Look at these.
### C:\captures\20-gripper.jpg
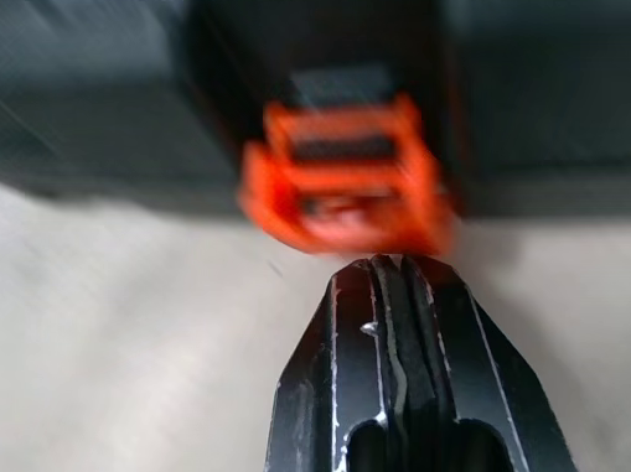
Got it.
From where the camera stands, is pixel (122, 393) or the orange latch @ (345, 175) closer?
orange latch @ (345, 175)

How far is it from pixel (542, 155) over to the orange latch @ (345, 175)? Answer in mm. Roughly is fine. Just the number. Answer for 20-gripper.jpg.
32

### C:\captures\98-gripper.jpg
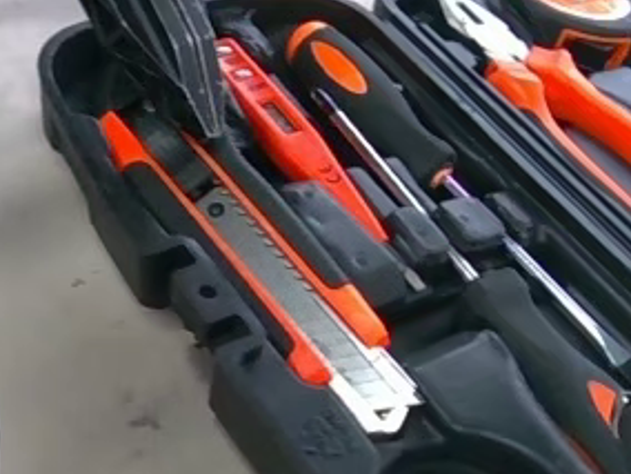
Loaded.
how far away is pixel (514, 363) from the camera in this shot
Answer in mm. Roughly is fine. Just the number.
254

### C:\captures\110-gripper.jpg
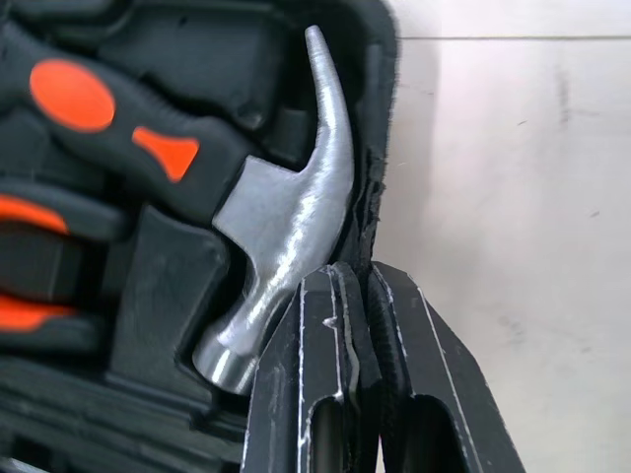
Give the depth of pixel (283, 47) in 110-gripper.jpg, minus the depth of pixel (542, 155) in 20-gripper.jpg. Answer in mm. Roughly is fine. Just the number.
37

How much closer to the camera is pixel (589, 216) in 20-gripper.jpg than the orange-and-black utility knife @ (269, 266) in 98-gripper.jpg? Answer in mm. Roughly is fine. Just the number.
167

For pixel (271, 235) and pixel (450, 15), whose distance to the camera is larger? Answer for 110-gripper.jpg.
pixel (450, 15)

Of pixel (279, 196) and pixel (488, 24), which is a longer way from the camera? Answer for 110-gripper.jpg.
pixel (488, 24)

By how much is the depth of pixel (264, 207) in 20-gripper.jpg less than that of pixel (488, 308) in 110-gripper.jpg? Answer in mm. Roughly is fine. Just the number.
48

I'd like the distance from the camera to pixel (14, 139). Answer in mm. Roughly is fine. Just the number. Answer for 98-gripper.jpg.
291

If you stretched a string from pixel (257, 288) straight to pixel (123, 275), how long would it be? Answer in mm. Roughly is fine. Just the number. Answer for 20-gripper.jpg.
40

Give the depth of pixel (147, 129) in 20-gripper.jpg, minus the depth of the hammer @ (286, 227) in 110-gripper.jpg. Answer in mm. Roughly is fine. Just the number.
-21

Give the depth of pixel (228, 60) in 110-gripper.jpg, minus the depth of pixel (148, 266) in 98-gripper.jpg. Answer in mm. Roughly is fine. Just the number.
-132

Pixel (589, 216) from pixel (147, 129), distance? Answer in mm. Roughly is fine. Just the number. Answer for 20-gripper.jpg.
81

